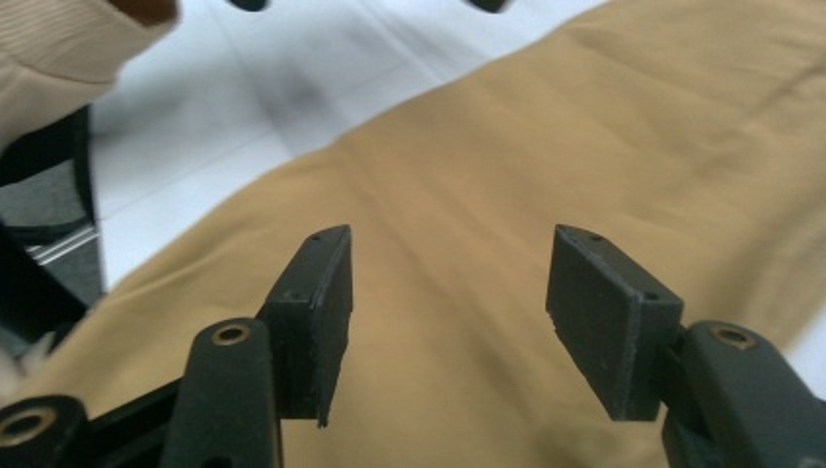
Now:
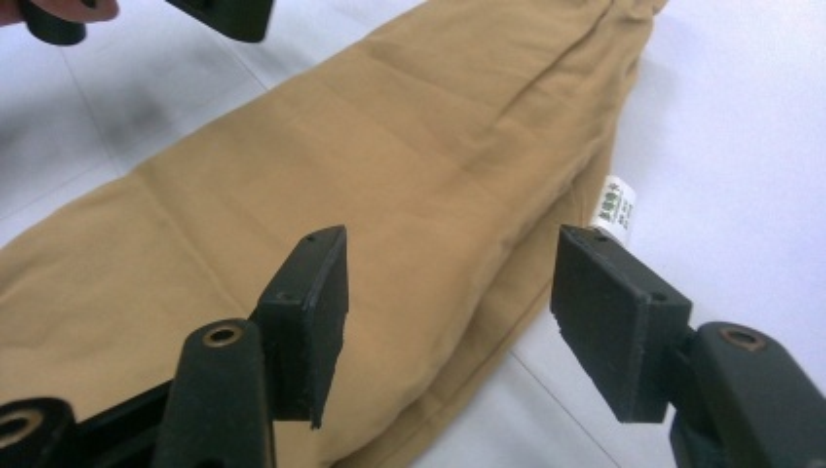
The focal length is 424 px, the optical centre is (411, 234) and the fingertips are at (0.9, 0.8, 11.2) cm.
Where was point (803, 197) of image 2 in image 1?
out of view
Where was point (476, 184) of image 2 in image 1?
[710, 190]
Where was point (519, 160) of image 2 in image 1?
[764, 169]
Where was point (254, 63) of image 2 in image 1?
[409, 48]
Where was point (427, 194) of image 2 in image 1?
[652, 196]
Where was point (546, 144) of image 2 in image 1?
[796, 154]
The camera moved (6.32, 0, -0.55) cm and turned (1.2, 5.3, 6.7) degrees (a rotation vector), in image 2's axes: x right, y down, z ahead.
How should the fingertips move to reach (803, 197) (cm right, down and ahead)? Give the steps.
In image 1: out of view, so can't triangulate
Depth ~ 15.6 cm
Right of the camera ~ 14.6 cm
Down from the camera ~ -1.4 cm
From the fingertips = (right, down, depth) - fingertips = (14.6, -1.4, 15.6) - (0.9, 0.8, 11.2) = (13.7, -2.2, 4.4) cm
Is that point where the fingertips would close? no
